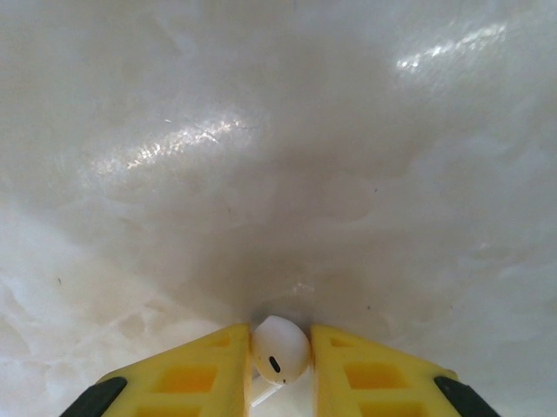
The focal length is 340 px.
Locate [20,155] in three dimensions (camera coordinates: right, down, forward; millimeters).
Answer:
(-60, -13, 79)

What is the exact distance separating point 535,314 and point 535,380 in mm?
24

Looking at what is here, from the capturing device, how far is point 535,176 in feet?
0.227

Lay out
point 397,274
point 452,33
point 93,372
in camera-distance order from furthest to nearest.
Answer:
point 93,372
point 397,274
point 452,33

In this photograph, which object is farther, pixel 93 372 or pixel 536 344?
pixel 93 372

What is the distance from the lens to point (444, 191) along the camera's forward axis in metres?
0.073

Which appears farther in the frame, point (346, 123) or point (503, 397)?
point (503, 397)

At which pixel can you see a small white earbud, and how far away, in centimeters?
(280, 347), 8.3 centimeters

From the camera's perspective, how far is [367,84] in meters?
0.065

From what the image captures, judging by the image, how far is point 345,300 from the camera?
0.087 m

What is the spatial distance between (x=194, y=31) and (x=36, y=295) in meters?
0.086

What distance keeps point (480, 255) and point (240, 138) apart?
60 mm

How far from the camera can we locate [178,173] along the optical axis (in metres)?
0.077

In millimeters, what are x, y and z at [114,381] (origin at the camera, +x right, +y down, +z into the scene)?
(-30, 31, 62)

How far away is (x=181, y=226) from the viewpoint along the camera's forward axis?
8.3cm

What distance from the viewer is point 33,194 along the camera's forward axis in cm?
8.3

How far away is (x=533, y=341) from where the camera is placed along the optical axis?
0.087m

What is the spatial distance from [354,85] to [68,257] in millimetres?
84
